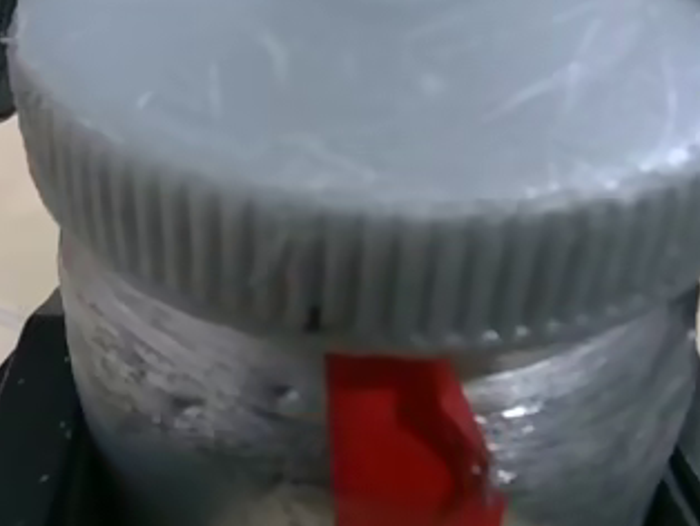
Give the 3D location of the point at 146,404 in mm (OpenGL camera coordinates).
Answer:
(-14, -10, -58)

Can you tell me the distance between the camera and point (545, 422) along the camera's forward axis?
5.6 centimetres

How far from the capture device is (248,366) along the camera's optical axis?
0.178 feet

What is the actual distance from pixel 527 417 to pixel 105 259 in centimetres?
2.8

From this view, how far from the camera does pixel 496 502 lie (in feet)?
0.186

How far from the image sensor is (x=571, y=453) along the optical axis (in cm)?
5.8

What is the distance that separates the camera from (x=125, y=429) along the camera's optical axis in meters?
0.061

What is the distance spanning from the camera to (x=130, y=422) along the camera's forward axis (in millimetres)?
60

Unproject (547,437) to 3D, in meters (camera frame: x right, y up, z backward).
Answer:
(0.012, -0.011, -0.057)

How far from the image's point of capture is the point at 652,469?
64 millimetres

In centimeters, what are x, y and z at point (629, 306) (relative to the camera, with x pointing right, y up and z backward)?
(1.7, -0.3, -5.4)

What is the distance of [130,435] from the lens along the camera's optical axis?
61 mm

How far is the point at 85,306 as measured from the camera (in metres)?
0.059
